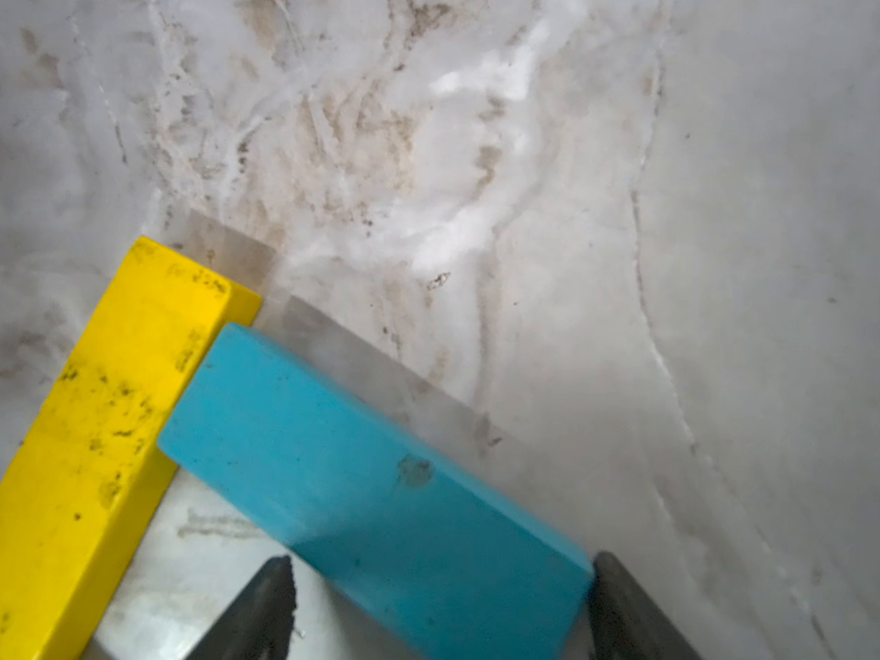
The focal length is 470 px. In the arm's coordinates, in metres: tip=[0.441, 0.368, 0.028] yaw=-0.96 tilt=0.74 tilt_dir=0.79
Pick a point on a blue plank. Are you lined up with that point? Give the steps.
Blue plank: at (361, 478)
Spot straight below the gripper: (445, 583)
Error right in the image ≈ -0.015 m
Error up in the image ≈ 0.019 m
Image right, in the arm's axes = (cos(yaw), sin(yaw)) = (cos(-0.96), sin(-0.96)) = (0.574, -0.819)
Image up, in the arm's axes = (-sin(yaw), cos(yaw)) = (0.819, 0.574)
Move = error right × image right + error up × image up = -0.015 × (0.574, -0.819) + 0.019 × (0.819, 0.574) = (0.007, 0.023) m
Goal = tip + move = (0.441, 0.368) + (0.007, 0.023) = (0.448, 0.391) m
Distance to move = √(0.007² + 0.023²) = 0.024 m
Lined up (within 0.02 m)? 0.024 ≥ 0.02, so no
